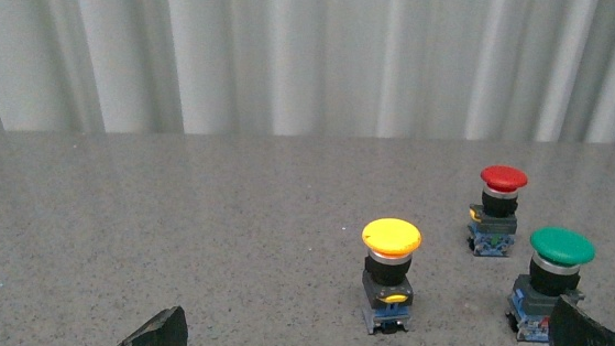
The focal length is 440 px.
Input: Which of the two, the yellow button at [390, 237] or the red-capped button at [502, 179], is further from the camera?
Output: I'd go with the red-capped button.
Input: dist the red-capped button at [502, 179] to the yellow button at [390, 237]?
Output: It's about 144 mm.
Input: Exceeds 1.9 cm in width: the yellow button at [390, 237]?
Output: yes
